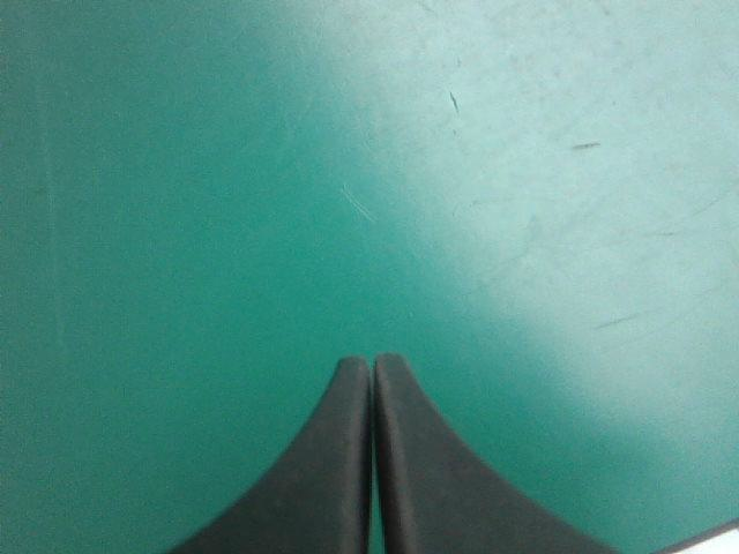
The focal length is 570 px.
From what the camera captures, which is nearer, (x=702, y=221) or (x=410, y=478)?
(x=410, y=478)

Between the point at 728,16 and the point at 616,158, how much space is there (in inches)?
2.27

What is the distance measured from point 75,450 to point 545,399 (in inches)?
7.00

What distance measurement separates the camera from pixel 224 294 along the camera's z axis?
0.715 ft

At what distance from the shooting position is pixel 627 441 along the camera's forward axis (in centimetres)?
17.5

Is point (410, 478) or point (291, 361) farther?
point (291, 361)

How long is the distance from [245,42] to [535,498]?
19.8 cm

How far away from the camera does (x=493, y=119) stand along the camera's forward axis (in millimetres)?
201

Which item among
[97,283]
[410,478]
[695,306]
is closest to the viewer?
[410,478]

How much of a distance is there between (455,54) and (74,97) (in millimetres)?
165

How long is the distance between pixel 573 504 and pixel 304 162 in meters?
0.147

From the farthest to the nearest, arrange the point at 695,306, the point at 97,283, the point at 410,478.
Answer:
the point at 97,283, the point at 695,306, the point at 410,478

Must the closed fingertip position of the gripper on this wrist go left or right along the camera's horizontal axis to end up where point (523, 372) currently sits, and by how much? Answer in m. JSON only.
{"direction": "right", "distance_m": 0.050}

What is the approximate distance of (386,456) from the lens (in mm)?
86

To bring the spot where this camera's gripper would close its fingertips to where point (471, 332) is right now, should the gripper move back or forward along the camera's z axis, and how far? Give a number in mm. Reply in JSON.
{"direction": "forward", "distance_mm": 72}

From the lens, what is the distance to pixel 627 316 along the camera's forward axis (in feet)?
0.593

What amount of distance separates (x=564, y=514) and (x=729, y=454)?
0.167 ft

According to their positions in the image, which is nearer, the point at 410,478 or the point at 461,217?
the point at 410,478

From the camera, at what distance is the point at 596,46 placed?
19.6 cm

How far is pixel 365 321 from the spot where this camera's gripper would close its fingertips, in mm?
82

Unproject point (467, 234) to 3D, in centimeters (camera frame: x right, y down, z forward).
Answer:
(3.5, -0.5, 19.8)

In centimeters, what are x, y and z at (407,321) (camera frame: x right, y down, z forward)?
(1.5, 2.5, 19.8)

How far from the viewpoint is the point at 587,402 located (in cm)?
18.0

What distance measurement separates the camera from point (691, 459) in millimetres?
170

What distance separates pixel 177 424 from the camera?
21.5cm

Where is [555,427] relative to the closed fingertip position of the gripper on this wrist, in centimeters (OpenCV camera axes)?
(5.9, 2.5, 6.1)

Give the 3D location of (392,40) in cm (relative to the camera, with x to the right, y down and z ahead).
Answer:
(1.0, -7.8, 21.6)
